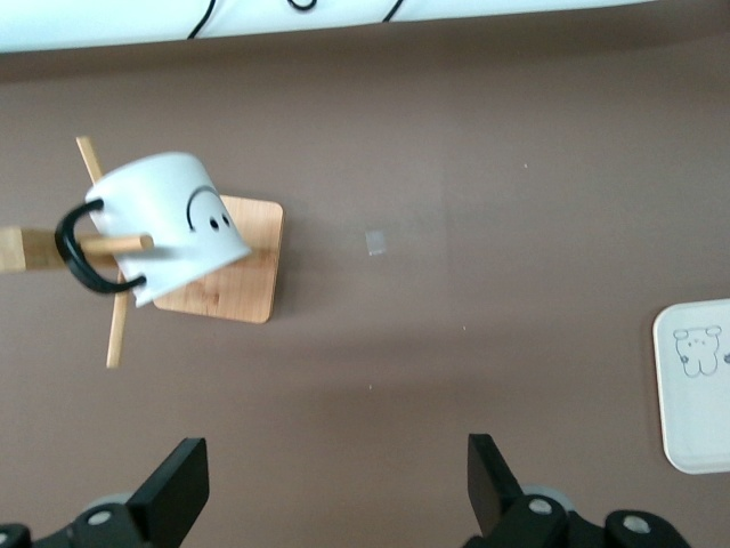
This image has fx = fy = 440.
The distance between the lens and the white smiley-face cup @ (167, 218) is 0.305 m.
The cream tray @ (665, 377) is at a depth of 0.562 m.
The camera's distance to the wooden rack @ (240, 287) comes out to 0.575 m.
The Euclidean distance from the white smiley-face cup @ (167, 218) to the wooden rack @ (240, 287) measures 0.277 m.
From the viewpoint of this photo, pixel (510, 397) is 0.575 m away.
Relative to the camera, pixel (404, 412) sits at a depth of 0.582 m.
